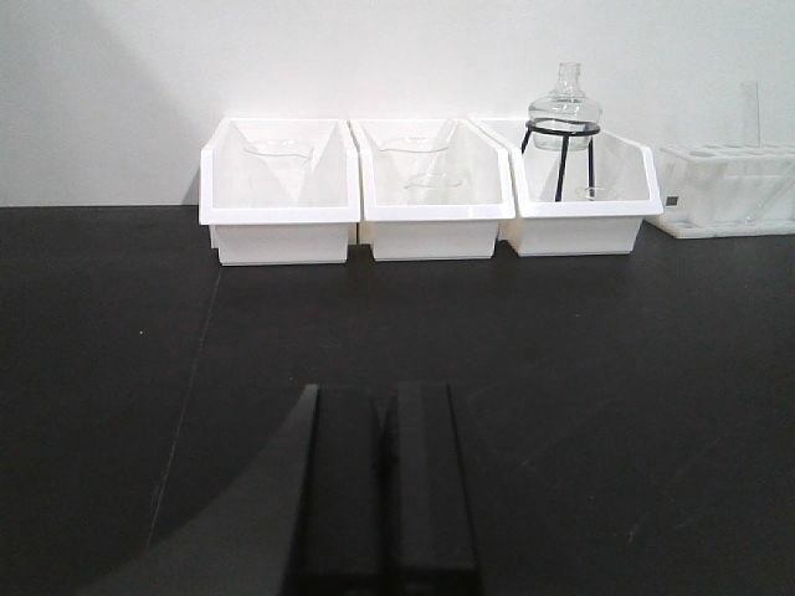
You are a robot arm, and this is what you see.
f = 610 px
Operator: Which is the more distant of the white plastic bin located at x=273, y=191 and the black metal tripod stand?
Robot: the white plastic bin
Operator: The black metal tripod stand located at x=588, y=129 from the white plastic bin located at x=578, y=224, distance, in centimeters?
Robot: 10.2 centimetres
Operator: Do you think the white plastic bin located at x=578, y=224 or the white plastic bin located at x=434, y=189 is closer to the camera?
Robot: the white plastic bin located at x=578, y=224
